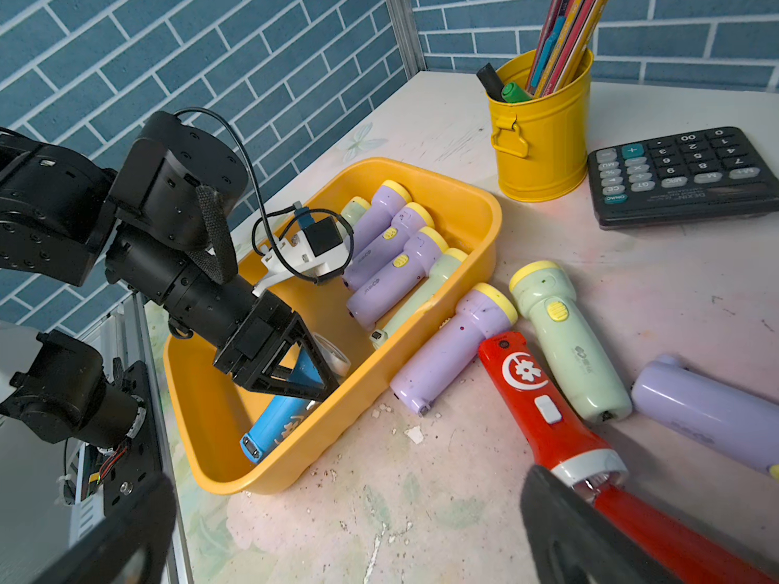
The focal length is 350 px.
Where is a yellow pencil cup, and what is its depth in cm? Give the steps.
Location: (540, 129)
Opposite edges: (491, 121), (585, 127)
Size in the image = sqrt((585 - 491)^2 + (127 - 121)^2) = 94 px
True size ≈ 9.1 cm
Depth = focal length * true size / size in the image = 350 * 9.1 / 94 = 33.9 cm
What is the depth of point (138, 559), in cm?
7.9
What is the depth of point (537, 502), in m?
0.086
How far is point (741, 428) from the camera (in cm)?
20.2
